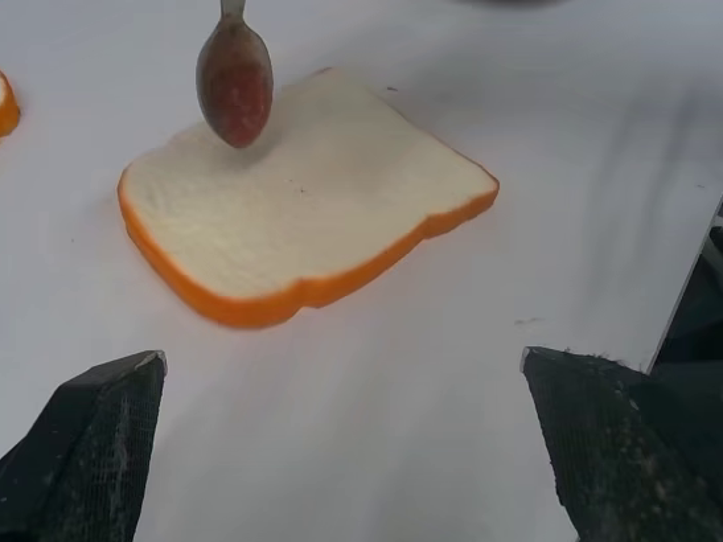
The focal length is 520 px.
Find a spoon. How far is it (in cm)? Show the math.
Pixel: (233, 83)
Edge pixels: (196, 74), (272, 74)
Span in the image = 272 - 196 = 76 px
True span ≈ 2.6 cm
Distance = focal length * true span / span in the image = 520 * 2.6 / 76 = 17.8 cm
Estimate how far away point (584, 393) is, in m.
0.08
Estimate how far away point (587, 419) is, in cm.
8.0
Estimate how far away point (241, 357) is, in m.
0.17
